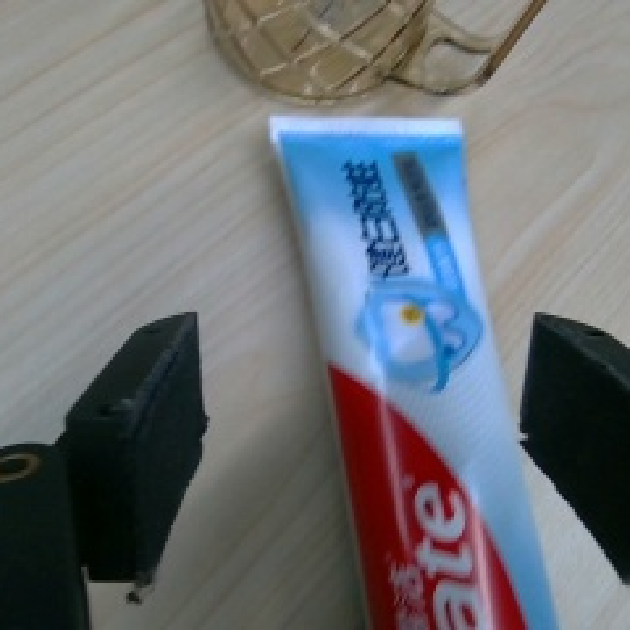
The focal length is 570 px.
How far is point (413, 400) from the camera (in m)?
0.12
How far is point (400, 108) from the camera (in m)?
0.18
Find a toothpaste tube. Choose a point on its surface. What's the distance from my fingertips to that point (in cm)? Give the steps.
Where the fingertips would meet: pixel (366, 347), depth ≈ 11.2 cm
Toothpaste tube: pixel (444, 526), depth ≈ 11.3 cm
Forward = object depth − fingertip depth = 11.3 − 11.2 = 0.1 cm
Right of the fingertips ≈ 1.6 cm
Down from the fingertips ≈ 3.6 cm
Distance = √(forward² + right² + down²) = √(0.1² + 1.6² + 3.6²) = 3.9 cm
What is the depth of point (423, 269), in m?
0.14
